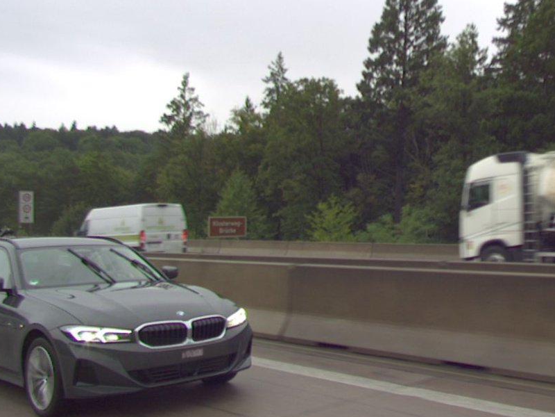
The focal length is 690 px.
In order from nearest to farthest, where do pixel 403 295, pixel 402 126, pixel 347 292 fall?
1. pixel 403 295
2. pixel 347 292
3. pixel 402 126

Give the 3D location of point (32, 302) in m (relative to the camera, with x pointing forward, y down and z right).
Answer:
(7.76, 0.97, -2.54)

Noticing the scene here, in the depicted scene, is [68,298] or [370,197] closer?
[68,298]

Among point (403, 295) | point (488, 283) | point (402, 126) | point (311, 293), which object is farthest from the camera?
point (402, 126)

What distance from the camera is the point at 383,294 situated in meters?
8.11

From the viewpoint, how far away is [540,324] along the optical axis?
21.4 feet

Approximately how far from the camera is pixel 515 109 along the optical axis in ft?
208

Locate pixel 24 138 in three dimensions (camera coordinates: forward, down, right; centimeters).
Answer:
(6909, -628, -2312)

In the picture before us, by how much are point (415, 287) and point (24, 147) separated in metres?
66.4

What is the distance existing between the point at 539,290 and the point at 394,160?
2654 inches

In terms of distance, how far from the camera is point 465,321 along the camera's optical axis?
7242mm

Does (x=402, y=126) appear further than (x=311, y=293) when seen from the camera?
Yes

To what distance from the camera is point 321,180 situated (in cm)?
6641

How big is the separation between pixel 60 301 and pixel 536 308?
503 centimetres

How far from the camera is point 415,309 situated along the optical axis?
7.74 metres

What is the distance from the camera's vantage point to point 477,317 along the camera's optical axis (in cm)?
710

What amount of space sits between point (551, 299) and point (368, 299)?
2509 millimetres

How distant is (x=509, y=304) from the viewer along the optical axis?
6.79 metres

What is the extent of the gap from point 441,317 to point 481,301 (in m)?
0.58

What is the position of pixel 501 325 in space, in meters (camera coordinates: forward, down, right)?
(6.92, 1.18, 2.32)

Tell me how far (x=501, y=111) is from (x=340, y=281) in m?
59.2

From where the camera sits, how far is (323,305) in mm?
8975

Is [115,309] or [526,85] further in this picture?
[526,85]
